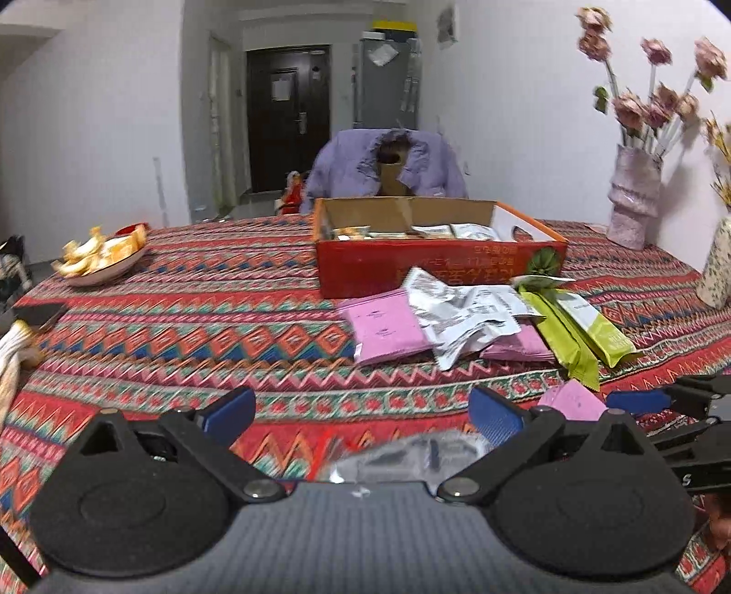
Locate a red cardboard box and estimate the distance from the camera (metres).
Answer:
[439, 270], 0.384 metres

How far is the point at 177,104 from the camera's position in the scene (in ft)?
6.665

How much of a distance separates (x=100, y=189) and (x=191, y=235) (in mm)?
2687

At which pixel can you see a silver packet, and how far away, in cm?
[411, 457], 17.4 cm

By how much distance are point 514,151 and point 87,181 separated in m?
3.260

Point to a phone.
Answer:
(39,313)

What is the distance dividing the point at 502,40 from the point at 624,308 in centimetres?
152.5

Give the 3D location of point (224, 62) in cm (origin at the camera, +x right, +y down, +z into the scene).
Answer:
(-163.5, -285.3, 303.5)

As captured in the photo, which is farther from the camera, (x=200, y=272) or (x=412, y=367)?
(x=200, y=272)

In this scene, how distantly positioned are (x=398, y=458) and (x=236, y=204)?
14.258ft

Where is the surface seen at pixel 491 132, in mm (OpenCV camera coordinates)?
(655, -879, 1500)

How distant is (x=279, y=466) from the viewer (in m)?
0.199

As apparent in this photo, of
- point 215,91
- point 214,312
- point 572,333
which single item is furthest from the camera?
point 215,91

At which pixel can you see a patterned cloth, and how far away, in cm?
(206, 329), 33.2 cm

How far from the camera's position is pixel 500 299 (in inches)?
12.82

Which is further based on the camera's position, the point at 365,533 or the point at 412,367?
the point at 412,367

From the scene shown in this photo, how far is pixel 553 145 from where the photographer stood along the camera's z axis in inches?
40.73

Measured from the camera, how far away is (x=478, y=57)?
1.443m

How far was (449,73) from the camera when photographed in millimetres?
1871

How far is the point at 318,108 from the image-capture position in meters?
4.097

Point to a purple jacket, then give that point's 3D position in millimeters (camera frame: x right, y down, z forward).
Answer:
[352, 169], at (-42, -508, 1214)

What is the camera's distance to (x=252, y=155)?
14.079 ft
